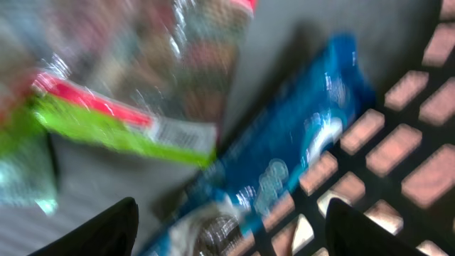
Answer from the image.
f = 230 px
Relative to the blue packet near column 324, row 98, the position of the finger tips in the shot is lower.
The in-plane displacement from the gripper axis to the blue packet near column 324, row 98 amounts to 4.8 centimetres to the right and 3.5 centimetres up.
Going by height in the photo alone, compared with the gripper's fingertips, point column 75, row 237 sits lower.
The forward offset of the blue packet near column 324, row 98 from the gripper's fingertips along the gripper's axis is 3.8 centimetres.
